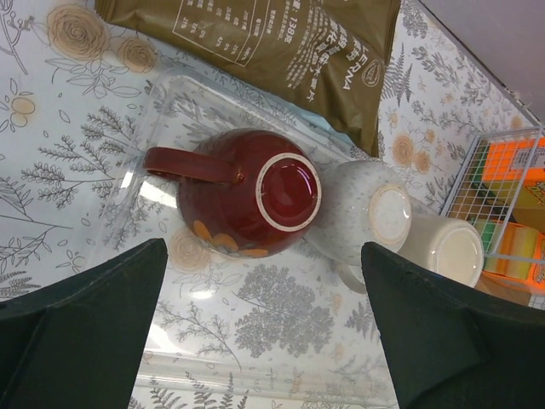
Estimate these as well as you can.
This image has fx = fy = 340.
Would a robot that believes the white speckled mug located at [366, 200] is further left than the red mug located at [250, 189] in this view be mistaken? Format: JSON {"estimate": "yes"}
If the image were rotated 90 degrees clockwise, would the white speckled mug located at [366, 200] be above or below the red mug located at [250, 189]? Format: JSON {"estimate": "below"}
